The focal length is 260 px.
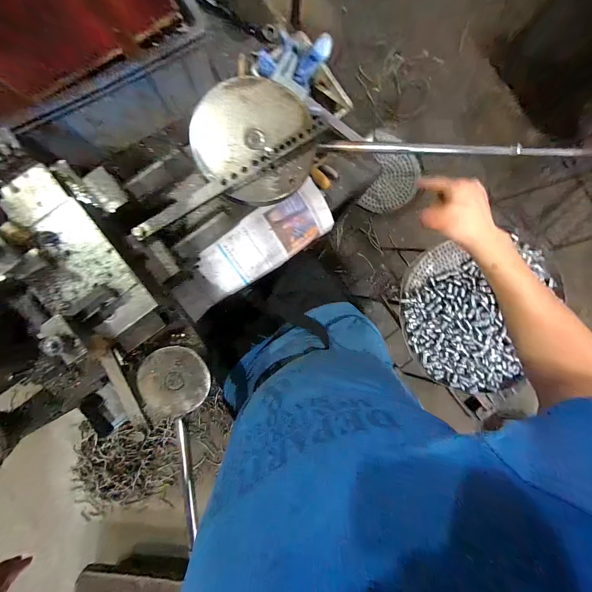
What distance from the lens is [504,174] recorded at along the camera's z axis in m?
1.245

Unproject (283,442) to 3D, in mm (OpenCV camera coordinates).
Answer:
(-13, 150, 263)

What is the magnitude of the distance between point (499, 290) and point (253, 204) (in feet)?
1.210

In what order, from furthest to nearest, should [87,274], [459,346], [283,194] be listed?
[459,346] → [283,194] → [87,274]

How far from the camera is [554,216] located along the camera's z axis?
4.212 feet

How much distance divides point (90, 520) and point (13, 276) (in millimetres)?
1605

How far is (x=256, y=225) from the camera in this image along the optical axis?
500 millimetres

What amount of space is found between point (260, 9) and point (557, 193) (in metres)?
1.519

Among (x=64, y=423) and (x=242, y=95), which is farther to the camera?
(x=64, y=423)

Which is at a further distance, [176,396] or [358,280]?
[358,280]

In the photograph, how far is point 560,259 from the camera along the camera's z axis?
1580 mm

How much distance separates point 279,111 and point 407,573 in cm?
53.3

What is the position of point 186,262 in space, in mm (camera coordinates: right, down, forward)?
(-181, -56, 425)

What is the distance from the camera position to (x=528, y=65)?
1291mm

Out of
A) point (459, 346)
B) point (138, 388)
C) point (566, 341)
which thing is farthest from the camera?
point (459, 346)

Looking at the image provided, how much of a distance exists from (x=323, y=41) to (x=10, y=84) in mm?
478

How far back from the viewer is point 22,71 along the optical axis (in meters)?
0.362

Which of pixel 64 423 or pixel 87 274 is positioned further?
pixel 64 423

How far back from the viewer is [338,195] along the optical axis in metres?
0.556

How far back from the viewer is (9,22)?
318mm

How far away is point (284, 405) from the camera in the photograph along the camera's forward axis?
0.310 metres

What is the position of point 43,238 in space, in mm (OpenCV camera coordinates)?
(-315, -72, 321)

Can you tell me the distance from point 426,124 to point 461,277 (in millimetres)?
1176
